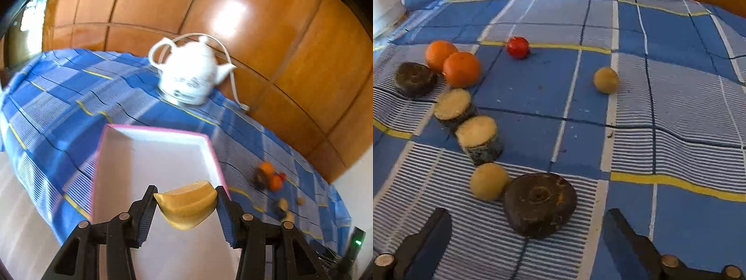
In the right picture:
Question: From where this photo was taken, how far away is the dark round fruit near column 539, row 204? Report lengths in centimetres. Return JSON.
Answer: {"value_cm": 13.9}

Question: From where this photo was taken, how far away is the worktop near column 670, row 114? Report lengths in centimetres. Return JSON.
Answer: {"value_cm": 19.0}

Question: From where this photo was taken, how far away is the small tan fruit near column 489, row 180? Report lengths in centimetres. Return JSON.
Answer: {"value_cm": 15.7}

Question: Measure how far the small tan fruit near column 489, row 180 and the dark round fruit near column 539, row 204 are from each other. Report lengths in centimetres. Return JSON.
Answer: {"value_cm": 3.9}

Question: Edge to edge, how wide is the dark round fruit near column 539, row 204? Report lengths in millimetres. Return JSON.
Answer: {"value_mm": 45}

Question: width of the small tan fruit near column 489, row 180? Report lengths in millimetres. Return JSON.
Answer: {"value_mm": 24}

